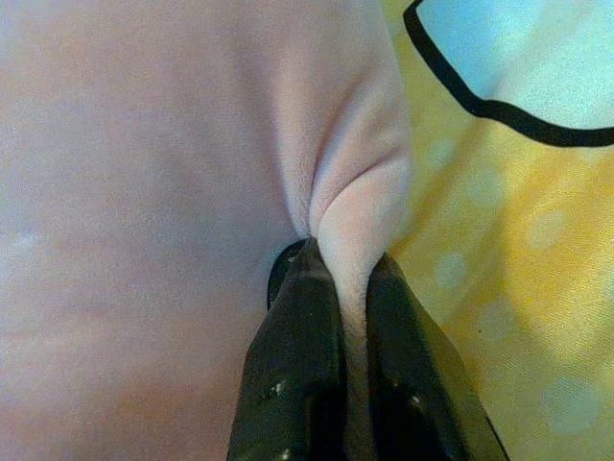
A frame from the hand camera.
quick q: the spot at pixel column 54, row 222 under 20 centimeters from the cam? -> Yes
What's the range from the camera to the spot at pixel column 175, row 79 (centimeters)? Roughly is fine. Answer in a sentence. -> From the lens, the spot at pixel column 175, row 79 is about 9 centimeters away.
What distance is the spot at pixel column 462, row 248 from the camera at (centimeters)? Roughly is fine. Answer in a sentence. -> The depth of the spot at pixel column 462, row 248 is 12 centimeters.
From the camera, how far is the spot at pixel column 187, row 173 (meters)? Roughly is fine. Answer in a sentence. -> Seen from the camera, the spot at pixel column 187, row 173 lies at a depth of 0.09 meters.
